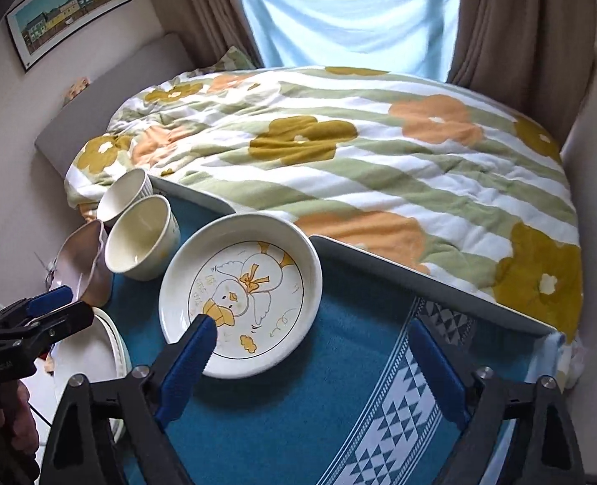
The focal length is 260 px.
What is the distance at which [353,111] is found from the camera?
0.758m

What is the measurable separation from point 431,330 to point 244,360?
0.628ft

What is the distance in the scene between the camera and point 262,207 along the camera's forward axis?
1.966 feet

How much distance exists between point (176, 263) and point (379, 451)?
0.299 meters

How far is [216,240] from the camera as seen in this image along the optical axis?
310mm

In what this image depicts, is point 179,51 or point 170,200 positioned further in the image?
point 179,51

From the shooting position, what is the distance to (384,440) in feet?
0.559

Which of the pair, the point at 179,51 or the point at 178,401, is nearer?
the point at 178,401

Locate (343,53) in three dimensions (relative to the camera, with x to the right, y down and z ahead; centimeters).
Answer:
(23.8, -105.9, 113.2)

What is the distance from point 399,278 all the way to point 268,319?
0.452 ft

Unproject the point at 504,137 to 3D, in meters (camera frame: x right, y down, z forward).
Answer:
(0.646, -0.340, 0.566)

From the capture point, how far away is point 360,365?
0.215 meters

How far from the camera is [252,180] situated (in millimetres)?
645

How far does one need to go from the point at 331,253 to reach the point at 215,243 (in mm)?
145

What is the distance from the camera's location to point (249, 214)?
299 mm

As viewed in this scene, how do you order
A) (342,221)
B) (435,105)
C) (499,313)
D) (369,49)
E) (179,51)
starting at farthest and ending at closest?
1. (179,51)
2. (369,49)
3. (435,105)
4. (342,221)
5. (499,313)

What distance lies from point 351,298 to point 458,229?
377 mm

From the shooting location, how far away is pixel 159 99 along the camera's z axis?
1.051 meters

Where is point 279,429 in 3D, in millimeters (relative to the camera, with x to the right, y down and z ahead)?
(-20, 176, 195)

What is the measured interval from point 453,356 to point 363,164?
0.584 metres

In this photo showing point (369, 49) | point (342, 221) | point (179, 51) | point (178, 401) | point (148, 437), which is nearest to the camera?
point (148, 437)

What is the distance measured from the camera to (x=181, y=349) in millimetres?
86

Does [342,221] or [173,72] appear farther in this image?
[173,72]
